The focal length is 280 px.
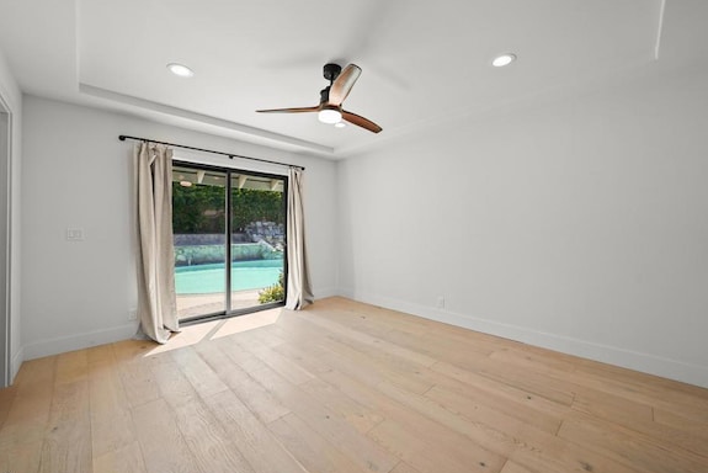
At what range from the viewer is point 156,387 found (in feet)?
6.99

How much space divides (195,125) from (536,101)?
365 cm

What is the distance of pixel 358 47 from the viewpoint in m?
2.06

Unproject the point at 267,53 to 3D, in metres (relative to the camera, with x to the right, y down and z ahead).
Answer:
(-0.64, -1.36, 2.14)

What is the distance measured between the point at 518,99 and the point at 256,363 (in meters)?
3.52

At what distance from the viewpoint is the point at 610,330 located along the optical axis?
252cm

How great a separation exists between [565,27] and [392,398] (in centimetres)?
274

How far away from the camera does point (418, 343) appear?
9.84 ft

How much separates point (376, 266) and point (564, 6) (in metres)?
3.46

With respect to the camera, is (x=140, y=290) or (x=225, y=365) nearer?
(x=225, y=365)

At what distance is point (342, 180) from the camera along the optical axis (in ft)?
16.5

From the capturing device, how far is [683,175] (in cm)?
223

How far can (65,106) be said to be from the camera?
2.74 metres

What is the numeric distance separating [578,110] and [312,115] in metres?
2.65

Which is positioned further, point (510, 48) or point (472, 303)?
point (472, 303)

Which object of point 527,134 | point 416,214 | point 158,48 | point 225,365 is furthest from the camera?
point 416,214

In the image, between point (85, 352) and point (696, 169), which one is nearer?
point (696, 169)

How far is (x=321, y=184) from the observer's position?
16.2 ft

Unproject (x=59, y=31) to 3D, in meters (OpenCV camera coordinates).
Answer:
(-1.82, -1.27, 1.78)

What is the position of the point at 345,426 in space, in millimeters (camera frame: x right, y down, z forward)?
(-51, 1153, 1702)

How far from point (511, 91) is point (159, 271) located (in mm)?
4079

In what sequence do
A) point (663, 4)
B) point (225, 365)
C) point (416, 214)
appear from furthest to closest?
point (416, 214) > point (225, 365) > point (663, 4)

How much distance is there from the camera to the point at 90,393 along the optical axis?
204 cm
